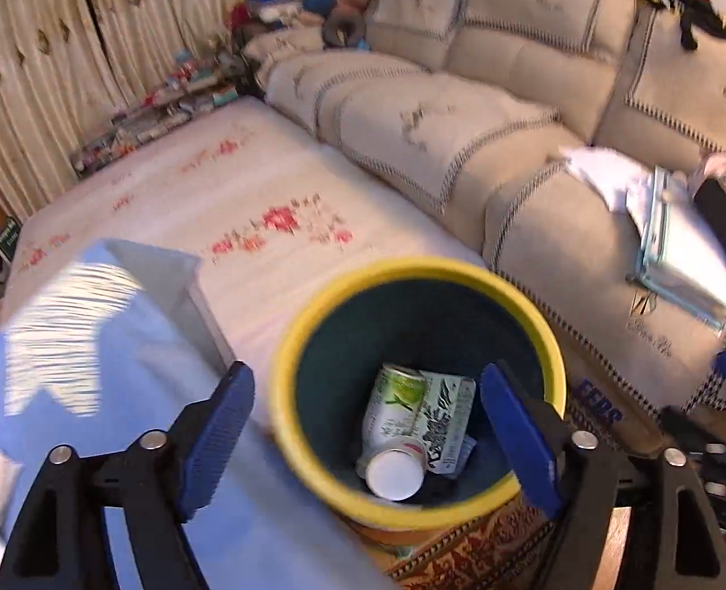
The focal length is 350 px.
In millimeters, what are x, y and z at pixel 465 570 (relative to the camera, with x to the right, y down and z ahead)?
(239, 658, 625)

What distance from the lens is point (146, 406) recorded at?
0.21 metres

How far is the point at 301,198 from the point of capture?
46.28 inches

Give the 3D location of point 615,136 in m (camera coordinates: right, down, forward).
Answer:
(0.800, -0.490, 0.823)

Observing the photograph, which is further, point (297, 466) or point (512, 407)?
point (297, 466)

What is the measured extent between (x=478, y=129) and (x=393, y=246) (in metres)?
0.41

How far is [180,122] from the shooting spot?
178.9cm

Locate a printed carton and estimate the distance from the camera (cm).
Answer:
(448, 417), 37.8 cm

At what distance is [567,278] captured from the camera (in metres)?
0.64

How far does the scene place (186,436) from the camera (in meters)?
0.07

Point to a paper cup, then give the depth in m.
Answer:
(394,472), 0.308 m

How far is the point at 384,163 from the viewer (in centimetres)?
104.8

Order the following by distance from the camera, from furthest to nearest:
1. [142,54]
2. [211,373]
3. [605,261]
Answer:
[142,54] > [605,261] > [211,373]

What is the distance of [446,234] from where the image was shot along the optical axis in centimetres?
100.1

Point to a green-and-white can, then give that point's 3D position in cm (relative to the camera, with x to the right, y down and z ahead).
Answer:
(396, 406), at (3.8, 12.8, 39.2)

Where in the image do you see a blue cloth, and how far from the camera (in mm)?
(109, 360), 231 mm

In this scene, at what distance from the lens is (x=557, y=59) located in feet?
2.83

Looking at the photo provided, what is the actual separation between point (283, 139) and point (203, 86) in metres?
0.94

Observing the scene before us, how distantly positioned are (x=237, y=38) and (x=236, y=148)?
0.99 meters

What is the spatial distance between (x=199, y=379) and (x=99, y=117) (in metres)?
2.64

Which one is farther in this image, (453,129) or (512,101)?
(512,101)
